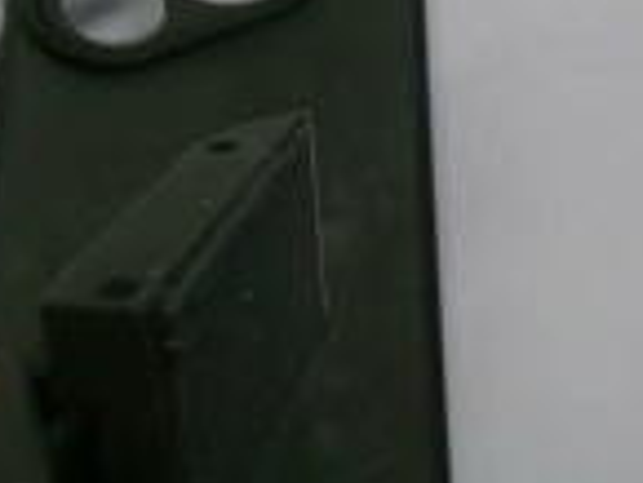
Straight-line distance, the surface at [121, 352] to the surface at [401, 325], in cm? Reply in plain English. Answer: About 10.3 cm.
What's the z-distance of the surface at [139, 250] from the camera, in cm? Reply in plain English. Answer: The camera is 7.8 cm from the surface at [139, 250].
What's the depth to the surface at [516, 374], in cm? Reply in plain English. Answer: Approximately 18.1 cm.
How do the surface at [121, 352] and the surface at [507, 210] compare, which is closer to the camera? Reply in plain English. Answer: The surface at [121, 352], by the look of it.
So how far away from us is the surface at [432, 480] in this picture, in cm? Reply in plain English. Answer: 16.1 cm, roughly.
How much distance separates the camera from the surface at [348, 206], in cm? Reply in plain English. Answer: The depth is 17.8 cm.
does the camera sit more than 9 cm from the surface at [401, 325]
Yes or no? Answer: Yes
